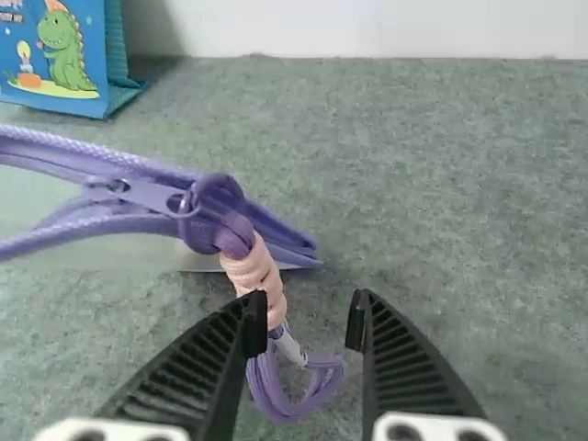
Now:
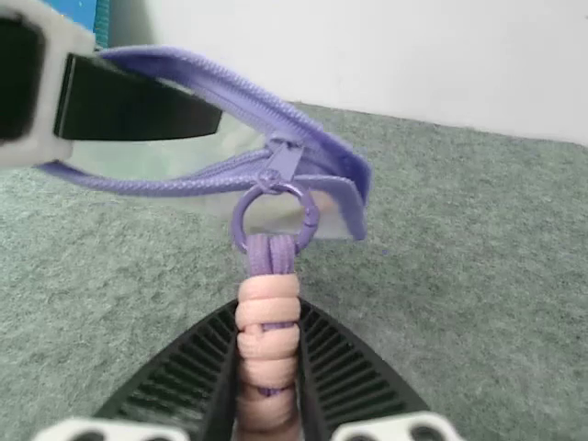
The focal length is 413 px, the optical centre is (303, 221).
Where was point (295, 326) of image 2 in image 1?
moved
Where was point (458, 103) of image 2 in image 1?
[532, 28]
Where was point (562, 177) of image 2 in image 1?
out of view
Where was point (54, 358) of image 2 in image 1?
[105, 381]
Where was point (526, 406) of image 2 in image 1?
out of view
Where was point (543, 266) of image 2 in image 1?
out of view
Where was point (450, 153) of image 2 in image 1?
[527, 92]
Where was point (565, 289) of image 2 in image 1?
out of view
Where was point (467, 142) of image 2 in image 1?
[547, 76]
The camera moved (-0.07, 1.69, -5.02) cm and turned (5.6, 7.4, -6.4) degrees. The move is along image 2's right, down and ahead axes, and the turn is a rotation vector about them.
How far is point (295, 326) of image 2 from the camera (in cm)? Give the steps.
Match in image 1: it moved, so can't triangulate
Estimated depth ≈ 11.3 cm
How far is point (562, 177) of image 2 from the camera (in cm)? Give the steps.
Match in image 1: out of view, so can't triangulate
Estimated depth ≈ 42.0 cm
